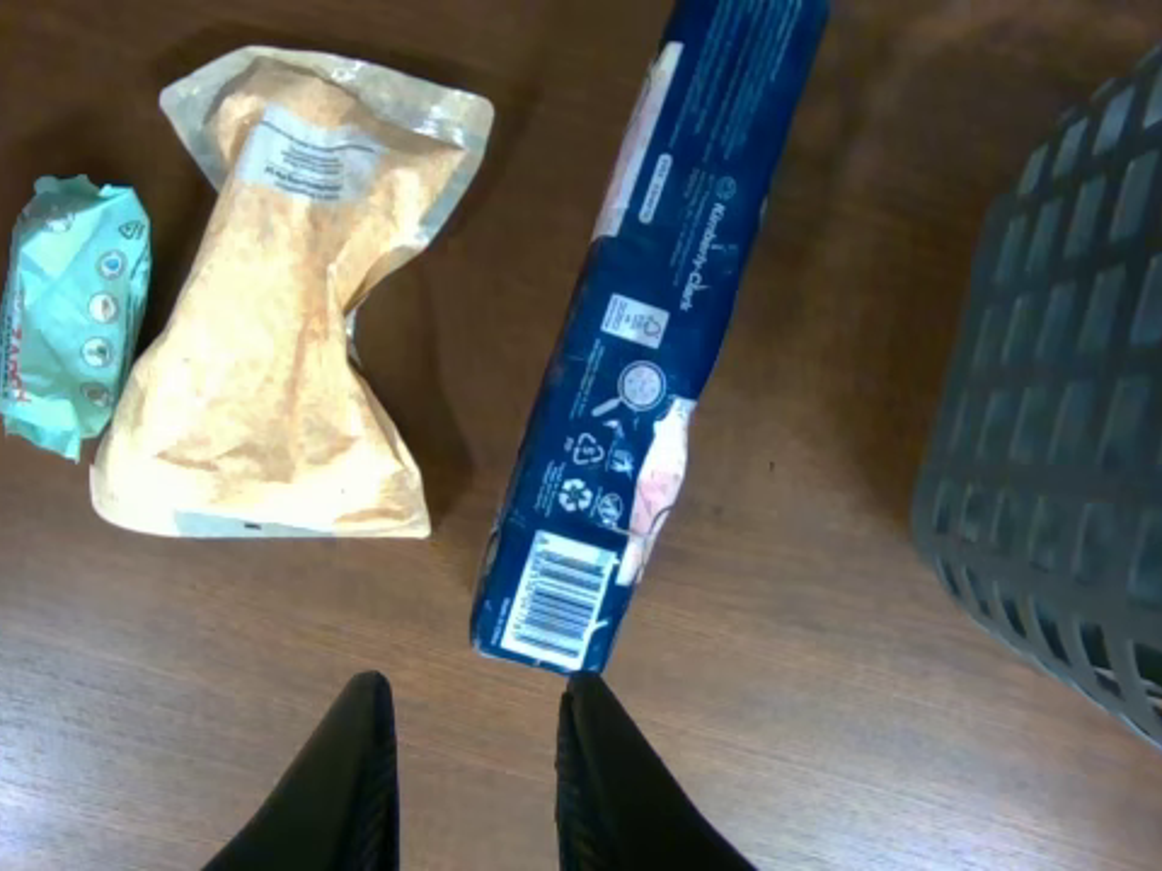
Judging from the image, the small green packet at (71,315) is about 0.111 m long.
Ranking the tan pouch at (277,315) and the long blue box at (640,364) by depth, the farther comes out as the tan pouch.
